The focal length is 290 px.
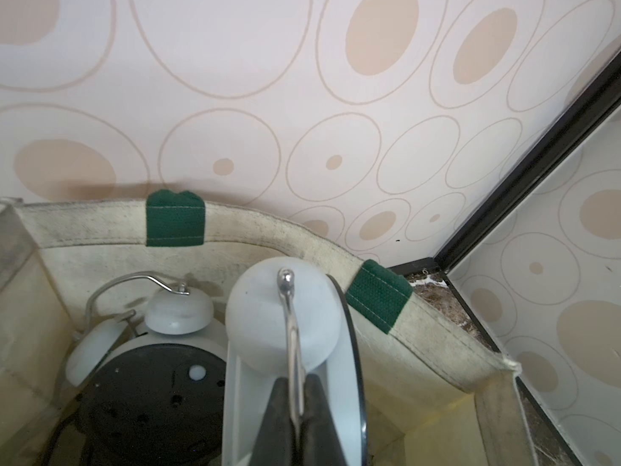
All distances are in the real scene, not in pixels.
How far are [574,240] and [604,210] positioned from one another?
49 mm

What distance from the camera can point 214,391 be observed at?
21.7 centimetres

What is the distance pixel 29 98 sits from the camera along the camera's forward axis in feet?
0.52

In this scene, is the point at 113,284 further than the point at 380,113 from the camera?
No

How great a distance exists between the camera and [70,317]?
210 mm

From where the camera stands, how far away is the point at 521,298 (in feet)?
1.58

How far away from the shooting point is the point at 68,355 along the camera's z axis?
210 mm

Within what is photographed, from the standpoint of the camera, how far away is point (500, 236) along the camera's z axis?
500mm

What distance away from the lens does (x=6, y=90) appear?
0.497ft

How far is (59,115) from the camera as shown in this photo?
17.0cm

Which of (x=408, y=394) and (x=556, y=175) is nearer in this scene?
(x=408, y=394)

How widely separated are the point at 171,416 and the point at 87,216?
0.15m

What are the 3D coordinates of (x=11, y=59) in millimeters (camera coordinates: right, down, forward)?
(-161, -87, 144)

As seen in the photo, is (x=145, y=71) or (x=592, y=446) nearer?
(x=145, y=71)

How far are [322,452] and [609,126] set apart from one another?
0.50 metres

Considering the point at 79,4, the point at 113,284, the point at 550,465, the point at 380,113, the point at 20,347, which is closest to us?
the point at 79,4

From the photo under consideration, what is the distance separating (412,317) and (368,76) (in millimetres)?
178

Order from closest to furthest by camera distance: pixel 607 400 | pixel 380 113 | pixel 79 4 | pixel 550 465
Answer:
pixel 79 4 < pixel 380 113 < pixel 550 465 < pixel 607 400

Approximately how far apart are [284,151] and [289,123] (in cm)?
2.6

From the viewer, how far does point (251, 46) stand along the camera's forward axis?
0.18m

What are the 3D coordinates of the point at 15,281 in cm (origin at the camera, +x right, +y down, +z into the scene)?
(-16.7, 2.6, 15.3)

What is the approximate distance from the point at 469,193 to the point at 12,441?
551mm

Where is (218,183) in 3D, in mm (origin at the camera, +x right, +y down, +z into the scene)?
(-84, -42, 254)
